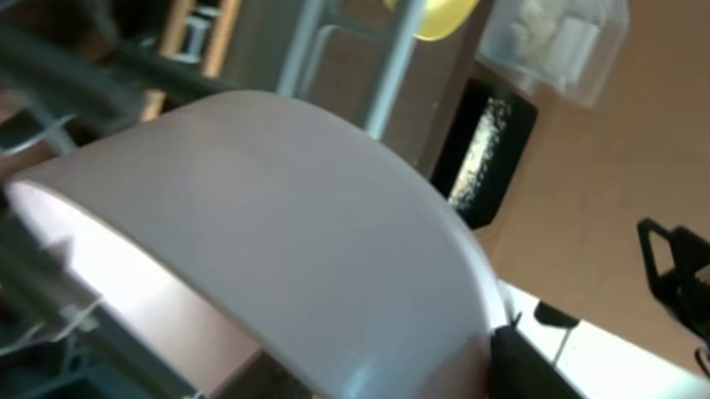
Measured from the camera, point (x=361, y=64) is 36 centimetres away.
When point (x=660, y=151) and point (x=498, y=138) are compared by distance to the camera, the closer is point (x=498, y=138).
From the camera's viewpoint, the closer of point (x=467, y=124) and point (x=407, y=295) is point (x=407, y=295).
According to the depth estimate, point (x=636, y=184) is 98 centimetres from the camera.
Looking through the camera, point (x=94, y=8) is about 18 centimetres away.
